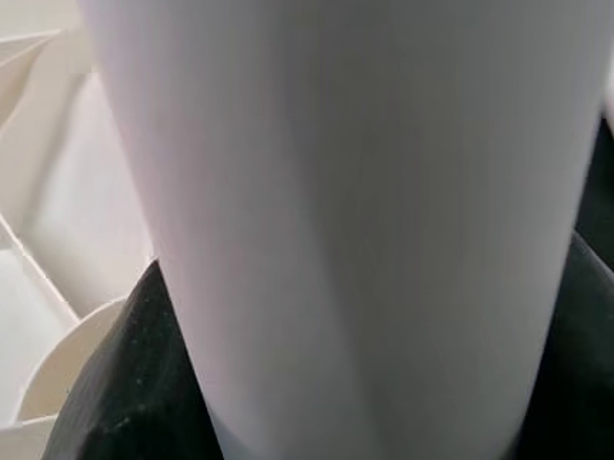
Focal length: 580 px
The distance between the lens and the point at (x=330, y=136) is 4.4 cm.
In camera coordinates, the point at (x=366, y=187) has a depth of 4.6 cm.
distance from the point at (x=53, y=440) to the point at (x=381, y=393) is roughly 3.6 cm
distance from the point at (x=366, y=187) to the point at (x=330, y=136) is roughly 0.5 cm
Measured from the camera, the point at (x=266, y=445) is 5.9 cm away.
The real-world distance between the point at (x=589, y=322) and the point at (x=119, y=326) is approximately 5.2 cm.
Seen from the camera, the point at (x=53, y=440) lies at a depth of 6.3 cm.
